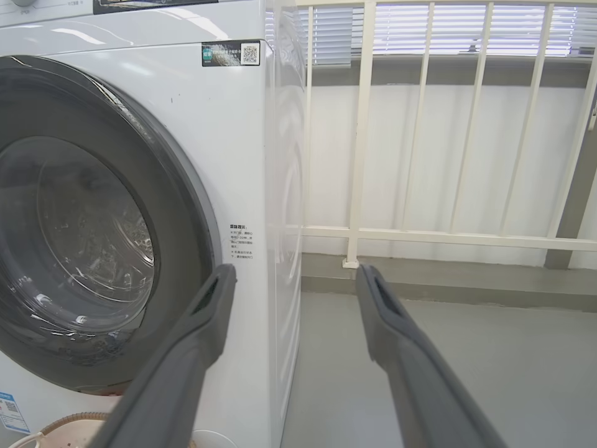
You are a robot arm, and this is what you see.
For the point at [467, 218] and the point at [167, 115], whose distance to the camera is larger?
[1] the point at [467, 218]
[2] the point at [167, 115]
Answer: 1
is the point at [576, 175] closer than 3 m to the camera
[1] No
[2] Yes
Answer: 2
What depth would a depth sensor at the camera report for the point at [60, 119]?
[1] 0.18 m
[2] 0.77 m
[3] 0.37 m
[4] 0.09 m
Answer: 3
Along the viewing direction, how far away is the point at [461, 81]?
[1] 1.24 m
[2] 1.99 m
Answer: 1
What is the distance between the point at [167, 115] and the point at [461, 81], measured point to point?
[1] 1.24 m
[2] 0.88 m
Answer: 1
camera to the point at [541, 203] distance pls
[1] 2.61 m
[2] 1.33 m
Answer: 2
